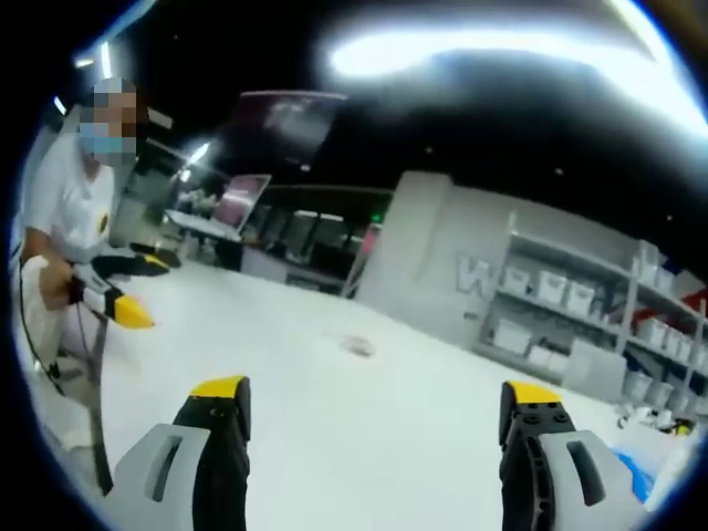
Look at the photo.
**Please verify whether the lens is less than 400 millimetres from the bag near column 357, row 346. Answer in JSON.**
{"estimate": false}

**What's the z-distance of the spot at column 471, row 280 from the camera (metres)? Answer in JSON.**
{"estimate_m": 2.641}

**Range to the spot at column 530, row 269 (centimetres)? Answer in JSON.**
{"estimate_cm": 222.4}

